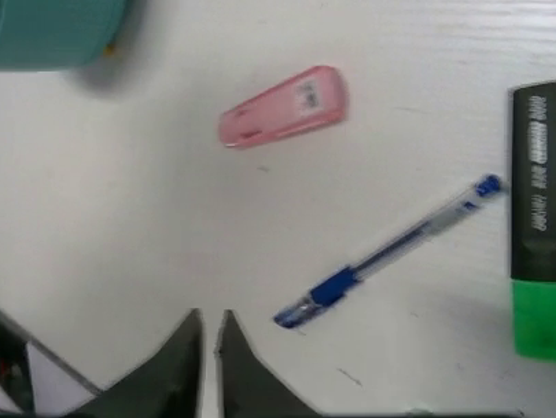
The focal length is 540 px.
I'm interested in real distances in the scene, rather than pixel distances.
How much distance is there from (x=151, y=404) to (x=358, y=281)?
20.7 centimetres

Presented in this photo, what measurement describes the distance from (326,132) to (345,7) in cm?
5.8

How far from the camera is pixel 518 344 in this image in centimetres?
22.2

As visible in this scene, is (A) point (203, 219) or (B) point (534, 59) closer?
(B) point (534, 59)

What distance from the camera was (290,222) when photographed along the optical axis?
306 mm

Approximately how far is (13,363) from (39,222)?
21.9 centimetres

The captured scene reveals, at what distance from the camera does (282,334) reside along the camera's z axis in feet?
1.06

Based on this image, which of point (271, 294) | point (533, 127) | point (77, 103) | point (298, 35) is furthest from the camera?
point (77, 103)

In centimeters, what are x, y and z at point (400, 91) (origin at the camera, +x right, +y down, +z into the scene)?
(5.4, -5.2, 25.2)

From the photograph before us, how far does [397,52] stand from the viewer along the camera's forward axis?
25.1 centimetres

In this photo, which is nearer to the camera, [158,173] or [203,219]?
[203,219]

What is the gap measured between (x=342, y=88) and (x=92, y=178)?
0.25m

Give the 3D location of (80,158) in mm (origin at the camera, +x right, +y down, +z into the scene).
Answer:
(-166, -42, 445)

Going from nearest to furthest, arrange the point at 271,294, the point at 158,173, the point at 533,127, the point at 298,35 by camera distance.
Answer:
the point at 533,127
the point at 298,35
the point at 271,294
the point at 158,173

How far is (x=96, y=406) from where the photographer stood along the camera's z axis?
0.08 metres

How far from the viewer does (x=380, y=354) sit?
0.28 meters

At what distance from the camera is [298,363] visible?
31.9 cm

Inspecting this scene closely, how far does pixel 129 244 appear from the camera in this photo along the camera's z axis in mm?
418

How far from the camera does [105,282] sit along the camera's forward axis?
453mm

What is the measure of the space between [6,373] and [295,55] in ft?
1.89

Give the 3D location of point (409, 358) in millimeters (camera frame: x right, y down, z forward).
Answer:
(66, 75, 269)

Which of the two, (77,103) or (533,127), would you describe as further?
(77,103)

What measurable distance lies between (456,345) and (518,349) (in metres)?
0.03
